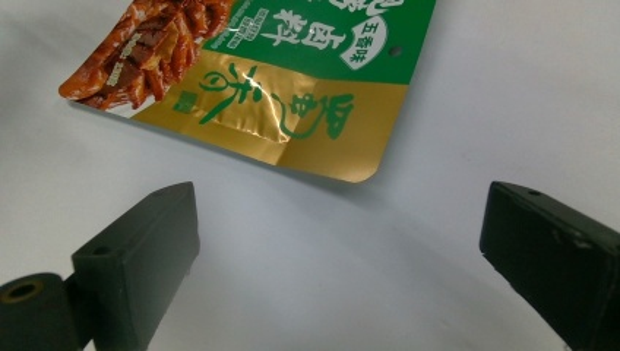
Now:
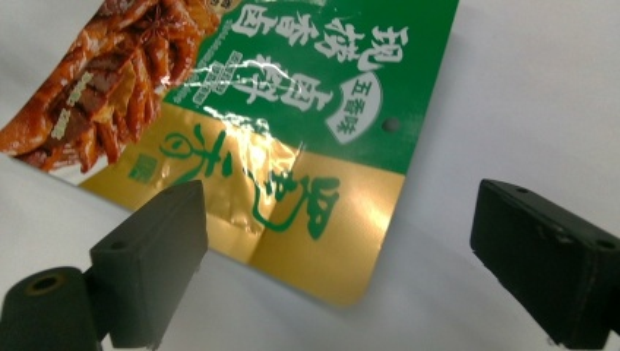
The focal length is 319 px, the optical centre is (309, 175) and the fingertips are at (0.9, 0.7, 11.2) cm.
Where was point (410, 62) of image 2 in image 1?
[410, 4]
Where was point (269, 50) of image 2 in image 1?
[291, 6]
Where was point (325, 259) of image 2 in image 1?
[342, 151]
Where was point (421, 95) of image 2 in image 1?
[420, 27]
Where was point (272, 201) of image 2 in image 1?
[296, 117]
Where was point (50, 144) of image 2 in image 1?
[105, 90]
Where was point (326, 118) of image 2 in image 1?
[340, 53]
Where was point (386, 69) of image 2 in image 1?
[390, 12]
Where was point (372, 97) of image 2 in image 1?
[379, 33]
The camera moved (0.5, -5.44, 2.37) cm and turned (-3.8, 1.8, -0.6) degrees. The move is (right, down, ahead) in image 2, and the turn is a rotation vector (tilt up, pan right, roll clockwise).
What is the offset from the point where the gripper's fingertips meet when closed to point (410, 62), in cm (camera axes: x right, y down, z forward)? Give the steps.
In image 1: (410, 4)
Lens distortion: small
Without the rotation = (410, 4) rotated by (3.8, -1.8, 0.6) degrees = (405, -21)
Parallax in y = -21 - 62 = -83 px
Pixels from centre = -21 - 175 = -196 px
Depth = (focal length * move down - pixels from centre * move ahead) / parallax = (319 * (-5.44) - (-196) * 2.37) / (-83) = (-1735.36 - (-464.52)) / (-83) = -1270.84 / (-83) = 15.3 cm
Right of the camera = (x - centre x) * depth / focal length = (410 - 309) * 15.3 / 319 = 4.8 cm
Down from the camera = (y - centre y) * depth / focal length = (62 - 175) * 15.3 / 319 = -5.4 cm
Offset = (right, down, depth) - fingertips = (4.8, -5.4, 15.3) - (0.9, 0.7, 11.2) = (3.9, -6.1, 4.1) cm
Between the fingers? no
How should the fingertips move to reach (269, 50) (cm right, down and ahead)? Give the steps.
In image 1: (291, 6)
Lens distortion: small
Without the rotation = (291, 6) rotated by (3.8, -1.8, 0.6) degrees = (282, -23)
Parallax in y = -23 - 50 = -73 px
Pixels from centre = -23 - 175 = -198 px
Depth = (focal length * move down - pixels from centre * move ahead) / parallax = (319 * (-5.44) - (-198) * 2.37) / (-73) = (-1735.36 - (-469.26)) / (-73) = -1266.1 / (-73) = 17.3 cm
Right of the camera = (x - centre x) * depth / focal length = (269 - 309) * 17.3 / 319 = -2.2 cm
Down from the camera = (y - centre y) * depth / focal length = (50 - 175) * 17.3 / 319 = -6.8 cm
Offset = (right, down, depth) - fingertips = (-2.2, -6.8, 17.3) - (0.9, 0.7, 11.2) = (-3.1, -7.5, 6.1) cm
Between the fingers? no
